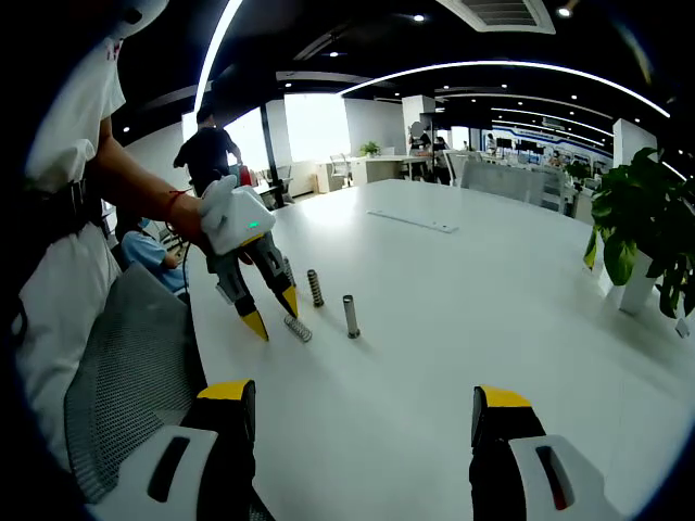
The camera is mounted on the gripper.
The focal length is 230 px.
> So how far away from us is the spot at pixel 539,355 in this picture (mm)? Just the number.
206
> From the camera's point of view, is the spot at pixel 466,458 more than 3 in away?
yes
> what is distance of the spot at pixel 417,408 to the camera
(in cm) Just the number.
19.0
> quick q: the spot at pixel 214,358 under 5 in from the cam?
no
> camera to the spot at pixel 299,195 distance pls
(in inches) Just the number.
183.3
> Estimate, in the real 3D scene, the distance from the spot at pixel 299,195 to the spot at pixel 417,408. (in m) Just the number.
5.026
